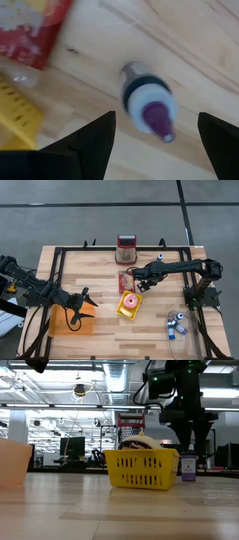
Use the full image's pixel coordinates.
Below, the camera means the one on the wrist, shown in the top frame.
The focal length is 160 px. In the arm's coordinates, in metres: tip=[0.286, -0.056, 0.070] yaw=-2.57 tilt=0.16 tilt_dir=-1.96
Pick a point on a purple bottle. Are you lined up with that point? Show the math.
Purple bottle: pixel (147, 102)
Going straight down, the gripper lands at: (158, 117)
Gap right in the image ~ -0.010 m
Gap up in the image ~ 0.016 m
Image right, in the arm's axes = (cos(yaw), sin(yaw)) = (cos(-2.57), sin(-2.57)) = (-0.841, -0.541)
Image up, in the arm's axes = (-sin(yaw), cos(yaw)) = (0.541, -0.841)
Move = gap right * image right + gap up * image up = -0.010 * (-0.841, -0.541) + 0.016 * (0.541, -0.841) = (0.017, -0.008) m
Goal = tip + move = (0.286, -0.056) + (0.017, -0.008) = (0.303, -0.064) m
Distance to move = sqrt(0.017**2 + (-0.008)**2) = 0.019 m
Lined up (within 0.02 m)? 0.019 < 0.02, so yes
